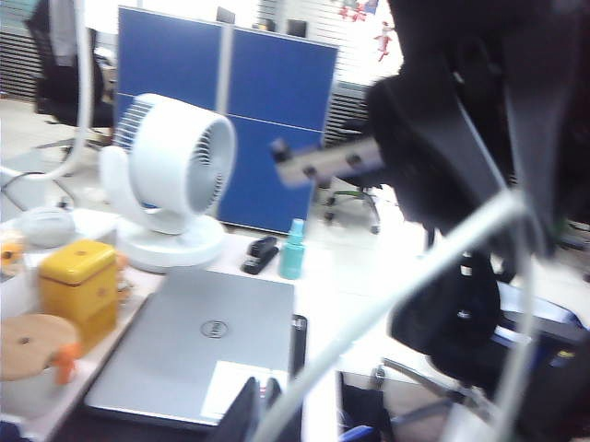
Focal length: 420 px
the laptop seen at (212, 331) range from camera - 612 mm
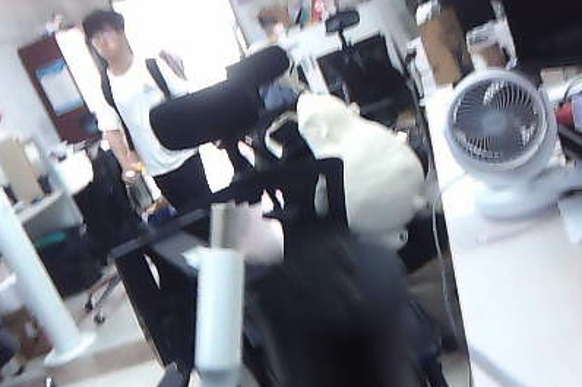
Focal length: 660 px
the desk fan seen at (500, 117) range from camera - 1399 mm
